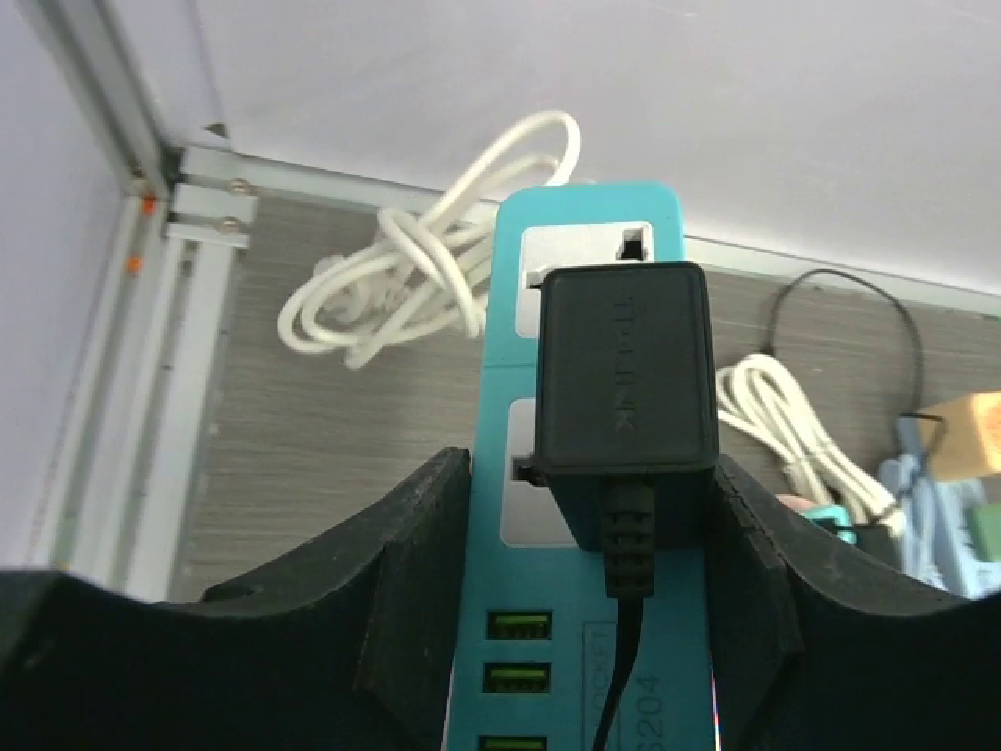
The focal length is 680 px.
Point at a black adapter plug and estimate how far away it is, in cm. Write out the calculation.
Position in the image: (626, 371)
Edge pixels: (622, 265), (628, 530)
Span in pixels = sqrt((628 - 622)^2 + (530 - 265)^2) = 265 px
Physical span: about 4.1 cm
Distance from the camera = focal length * physical span / span in pixels = 680 * 4.1 / 265 = 10.5 cm
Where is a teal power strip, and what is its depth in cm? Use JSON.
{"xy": [534, 657], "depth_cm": 12.6}
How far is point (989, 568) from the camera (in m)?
0.506
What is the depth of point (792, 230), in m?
0.543
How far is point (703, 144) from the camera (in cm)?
44.4
